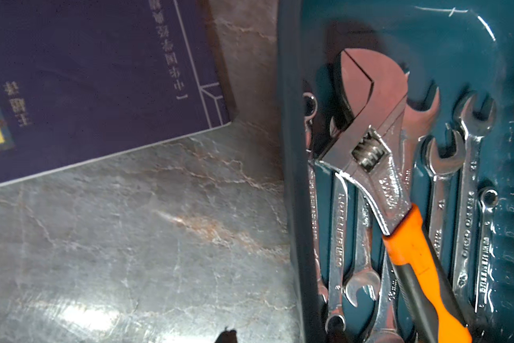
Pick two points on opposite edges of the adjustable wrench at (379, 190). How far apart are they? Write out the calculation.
Physical size ≈ 14.0 cm
Edges: (344, 50), (410, 312)
Apparent size = √((410 - 344)² + (312 - 50)²) = 270 px
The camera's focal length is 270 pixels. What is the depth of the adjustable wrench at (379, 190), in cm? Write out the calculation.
Depth = focal length × physical size / apparent size = 270 × 14.0 / 270 = 14.0 cm
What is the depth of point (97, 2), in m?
0.107
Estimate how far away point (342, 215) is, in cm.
15.1
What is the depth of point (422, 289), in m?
0.150
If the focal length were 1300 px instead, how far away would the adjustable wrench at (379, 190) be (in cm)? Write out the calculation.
Depth = focal length × physical size / apparent size = 1300 × 14.0 / 270 = 67.4 cm
